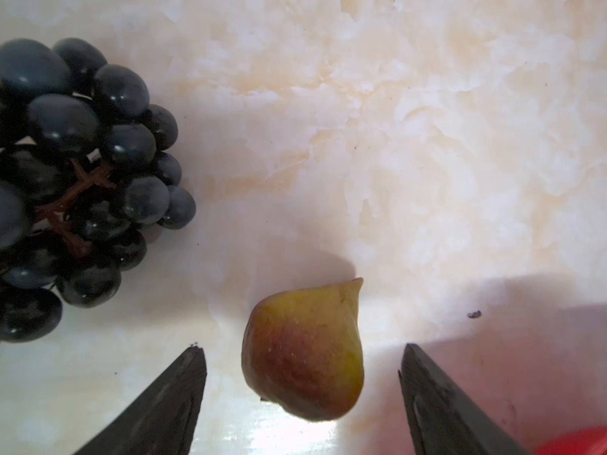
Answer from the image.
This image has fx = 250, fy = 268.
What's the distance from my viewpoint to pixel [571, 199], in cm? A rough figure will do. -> Maybe 16 cm.
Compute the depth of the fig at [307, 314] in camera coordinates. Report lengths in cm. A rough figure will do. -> Close to 9 cm.
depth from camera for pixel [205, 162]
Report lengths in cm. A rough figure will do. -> About 13 cm.
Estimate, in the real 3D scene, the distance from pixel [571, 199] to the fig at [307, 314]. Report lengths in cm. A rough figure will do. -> They're about 18 cm apart.
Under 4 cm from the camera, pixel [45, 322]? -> no
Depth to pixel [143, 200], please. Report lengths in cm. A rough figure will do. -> 9 cm or so.
